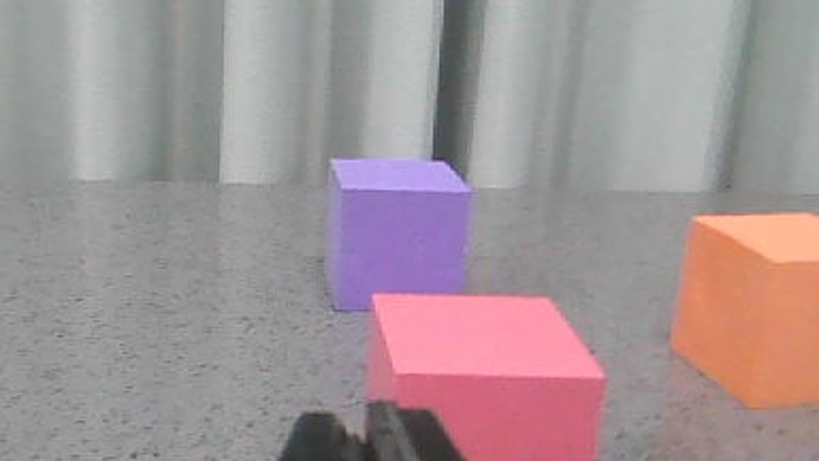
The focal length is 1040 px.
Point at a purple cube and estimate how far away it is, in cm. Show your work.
Pixel: (397, 210)
Opposite edges: (329, 233), (466, 233)
Span in the image = 466 - 329 = 137 px
Physical span: about 6.4 cm
Depth = focal length * physical span / span in the image = 1040 * 6.4 / 137 = 48.6 cm
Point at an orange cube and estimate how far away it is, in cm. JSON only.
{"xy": [788, 295], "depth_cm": 40.8}
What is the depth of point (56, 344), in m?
0.441
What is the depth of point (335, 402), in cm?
40.3
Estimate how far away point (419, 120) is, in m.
0.720
